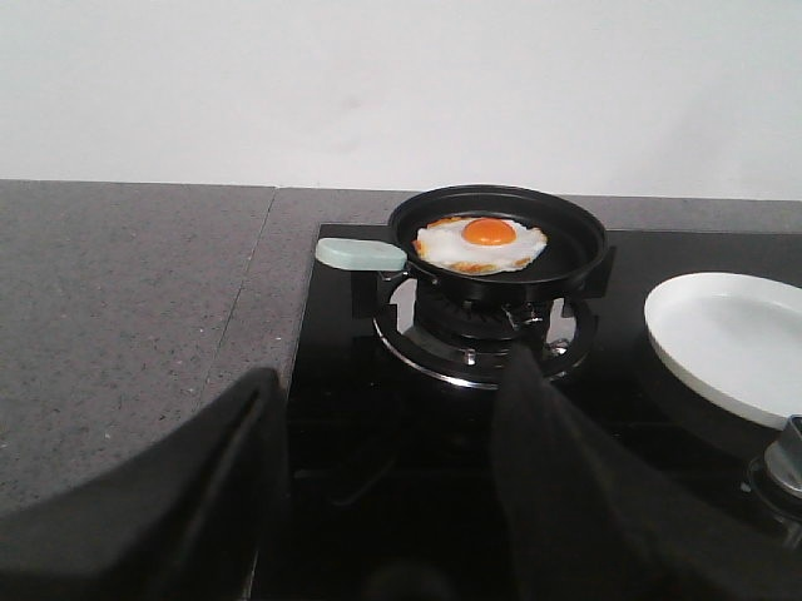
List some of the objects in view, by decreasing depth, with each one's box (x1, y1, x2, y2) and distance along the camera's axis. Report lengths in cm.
white plate: [644, 273, 802, 429], 49.6 cm
black frying pan: [388, 185, 608, 306], 48.2 cm
fried egg: [412, 217, 548, 275], 47.1 cm
black gas stove: [252, 230, 802, 600], 37.4 cm

